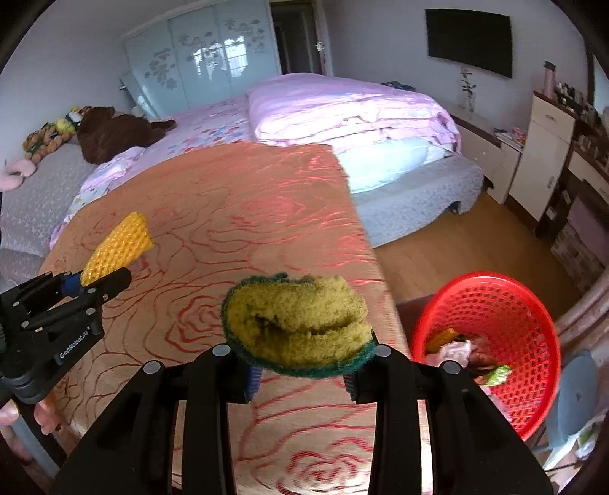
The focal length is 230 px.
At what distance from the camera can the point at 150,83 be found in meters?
2.274

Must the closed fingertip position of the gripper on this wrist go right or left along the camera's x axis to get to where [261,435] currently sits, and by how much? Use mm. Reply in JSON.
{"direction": "left", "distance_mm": 27}

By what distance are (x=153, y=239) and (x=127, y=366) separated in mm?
163

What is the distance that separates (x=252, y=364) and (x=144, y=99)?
409.1 cm

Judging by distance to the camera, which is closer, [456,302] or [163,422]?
[163,422]

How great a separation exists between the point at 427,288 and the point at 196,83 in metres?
3.821

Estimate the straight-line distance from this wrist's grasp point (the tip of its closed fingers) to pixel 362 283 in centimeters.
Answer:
7.2

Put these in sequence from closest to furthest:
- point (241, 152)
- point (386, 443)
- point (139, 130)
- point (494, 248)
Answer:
point (386, 443) < point (241, 152) < point (494, 248) < point (139, 130)

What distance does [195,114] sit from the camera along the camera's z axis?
1.654 metres

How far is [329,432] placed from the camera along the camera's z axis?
0.363ft

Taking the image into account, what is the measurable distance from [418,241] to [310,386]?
1008 millimetres

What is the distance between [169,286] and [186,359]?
0.080 meters

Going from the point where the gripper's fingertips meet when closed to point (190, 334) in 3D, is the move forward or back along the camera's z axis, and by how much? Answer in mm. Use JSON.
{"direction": "forward", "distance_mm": 36}

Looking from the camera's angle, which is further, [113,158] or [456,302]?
[113,158]

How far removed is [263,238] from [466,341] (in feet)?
0.908

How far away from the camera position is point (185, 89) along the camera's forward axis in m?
2.590

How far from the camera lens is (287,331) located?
0.065 m

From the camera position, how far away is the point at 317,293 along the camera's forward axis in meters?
0.069

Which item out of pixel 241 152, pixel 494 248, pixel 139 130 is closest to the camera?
pixel 241 152

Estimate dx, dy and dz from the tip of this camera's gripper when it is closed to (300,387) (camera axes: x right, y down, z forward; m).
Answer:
(-0.002, 0.052, 0.005)

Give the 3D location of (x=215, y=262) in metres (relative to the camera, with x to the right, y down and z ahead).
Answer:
(-0.084, 0.012, 0.216)

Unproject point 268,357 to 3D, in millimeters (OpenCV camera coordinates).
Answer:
(-10, 32, 64)

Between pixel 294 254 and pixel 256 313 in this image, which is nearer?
pixel 256 313

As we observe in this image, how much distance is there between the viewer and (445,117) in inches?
30.11

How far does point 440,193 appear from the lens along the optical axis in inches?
34.12

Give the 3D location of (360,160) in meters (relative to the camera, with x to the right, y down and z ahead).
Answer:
(0.206, -0.321, 0.772)

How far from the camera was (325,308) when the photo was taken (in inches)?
2.64
